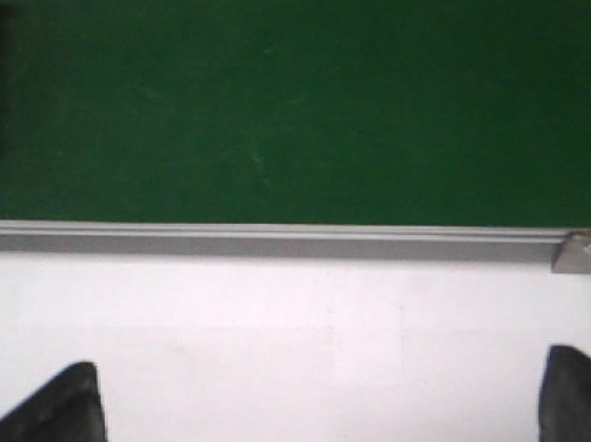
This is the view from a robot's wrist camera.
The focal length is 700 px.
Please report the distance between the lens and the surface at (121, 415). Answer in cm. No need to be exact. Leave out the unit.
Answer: 32
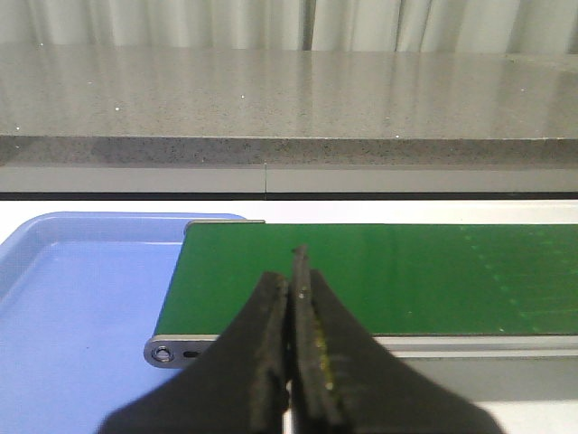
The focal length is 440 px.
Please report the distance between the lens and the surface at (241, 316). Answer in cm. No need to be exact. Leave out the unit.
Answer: 9
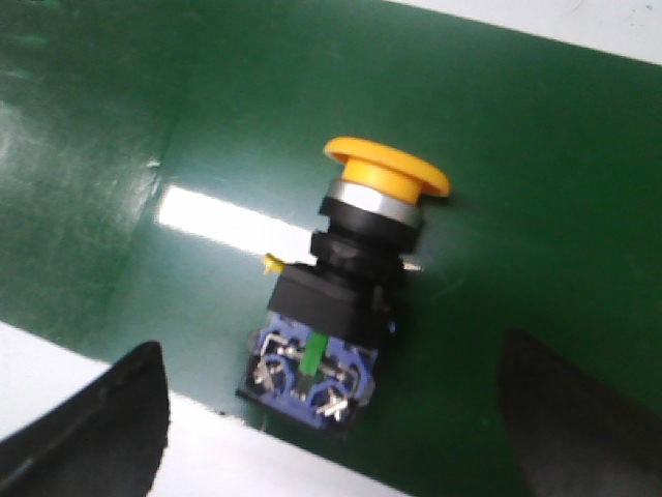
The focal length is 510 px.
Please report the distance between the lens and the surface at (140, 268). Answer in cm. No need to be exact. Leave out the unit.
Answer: 18
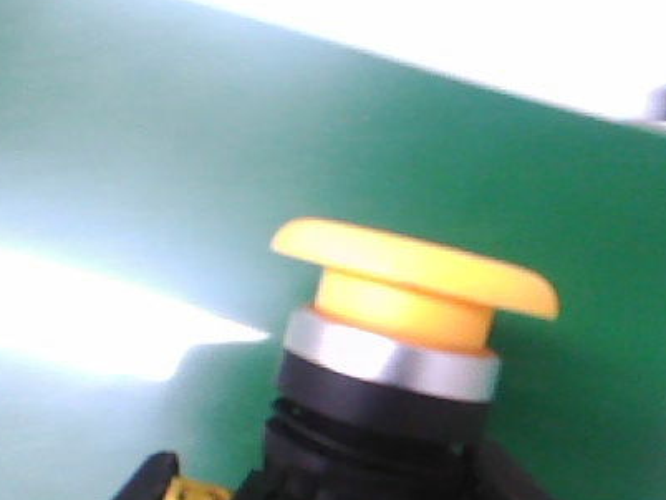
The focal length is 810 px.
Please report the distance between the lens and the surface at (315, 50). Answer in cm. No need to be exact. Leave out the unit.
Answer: 19
